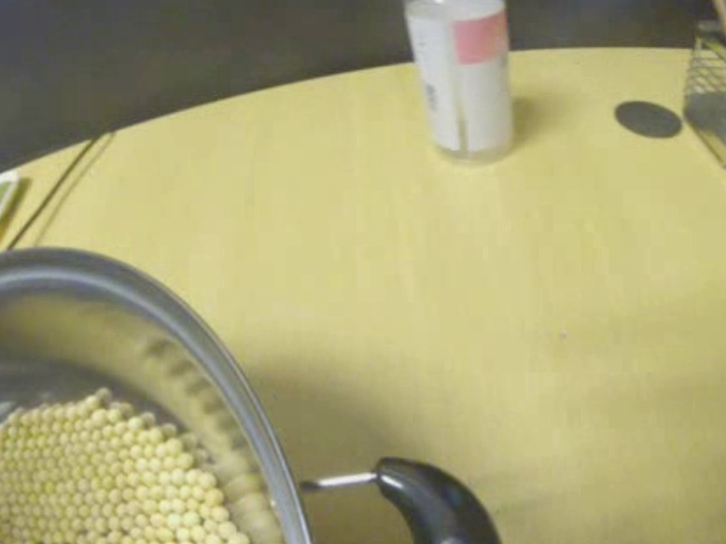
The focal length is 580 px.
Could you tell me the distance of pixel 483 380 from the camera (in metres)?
0.281

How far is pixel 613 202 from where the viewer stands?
1.157ft

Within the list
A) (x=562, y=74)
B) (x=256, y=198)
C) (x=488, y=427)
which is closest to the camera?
(x=488, y=427)

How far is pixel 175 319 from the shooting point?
5.89 inches

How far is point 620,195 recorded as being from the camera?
356 mm

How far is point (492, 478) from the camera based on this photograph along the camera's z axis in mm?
243

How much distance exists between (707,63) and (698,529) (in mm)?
367

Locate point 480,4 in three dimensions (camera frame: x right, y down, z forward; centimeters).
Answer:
(6.7, -19.0, 30.3)

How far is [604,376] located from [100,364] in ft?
0.789

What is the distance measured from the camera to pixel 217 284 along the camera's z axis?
36.6 centimetres

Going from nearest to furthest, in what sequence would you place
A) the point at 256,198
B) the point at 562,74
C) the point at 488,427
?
1. the point at 488,427
2. the point at 256,198
3. the point at 562,74

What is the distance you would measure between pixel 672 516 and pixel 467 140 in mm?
299

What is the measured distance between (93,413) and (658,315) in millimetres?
295

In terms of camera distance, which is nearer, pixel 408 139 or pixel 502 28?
pixel 502 28

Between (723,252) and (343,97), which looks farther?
(343,97)

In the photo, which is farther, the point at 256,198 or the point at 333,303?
the point at 256,198

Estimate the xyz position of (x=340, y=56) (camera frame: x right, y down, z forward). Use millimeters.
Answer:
(-24, -242, 515)

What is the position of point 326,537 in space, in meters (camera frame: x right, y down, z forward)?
(-0.019, 0.142, 0.237)

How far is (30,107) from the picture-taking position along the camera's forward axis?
506 millimetres

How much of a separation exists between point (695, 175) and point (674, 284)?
12.5cm

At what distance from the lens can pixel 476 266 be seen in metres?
0.334

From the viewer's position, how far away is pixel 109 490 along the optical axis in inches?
7.55

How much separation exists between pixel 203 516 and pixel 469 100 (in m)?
0.317
